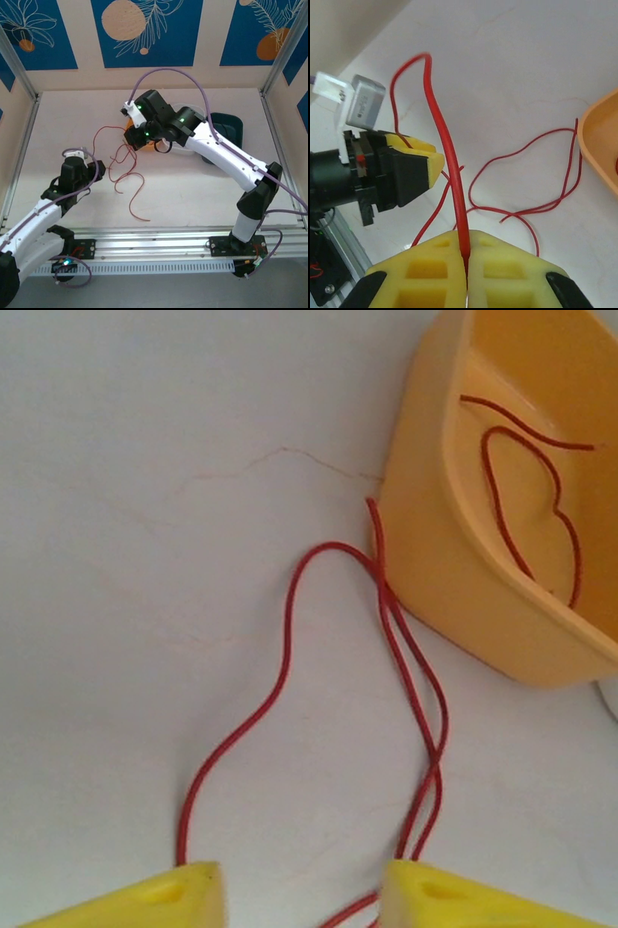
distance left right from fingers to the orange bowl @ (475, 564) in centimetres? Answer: 6.8 cm to the right.
